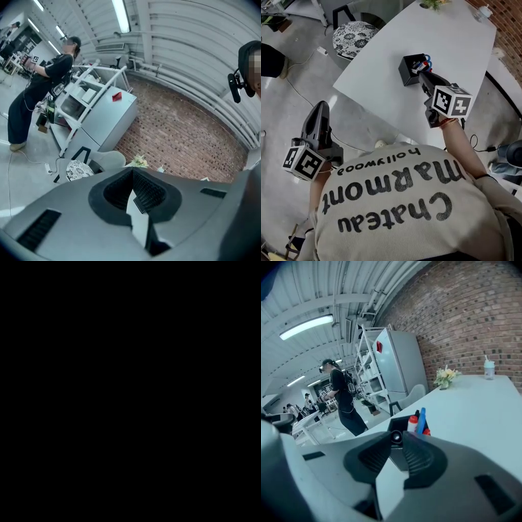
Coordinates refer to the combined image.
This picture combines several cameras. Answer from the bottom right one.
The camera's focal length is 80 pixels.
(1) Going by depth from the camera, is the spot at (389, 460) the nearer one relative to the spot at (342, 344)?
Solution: Yes
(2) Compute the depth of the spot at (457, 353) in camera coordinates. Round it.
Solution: ~28 inches
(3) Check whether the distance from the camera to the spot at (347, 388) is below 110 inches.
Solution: Yes
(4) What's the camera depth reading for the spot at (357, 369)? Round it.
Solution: ~147 inches
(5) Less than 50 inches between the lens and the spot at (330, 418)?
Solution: No
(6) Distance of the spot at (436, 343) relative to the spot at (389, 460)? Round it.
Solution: ~52 inches
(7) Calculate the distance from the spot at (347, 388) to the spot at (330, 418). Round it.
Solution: ~129 inches
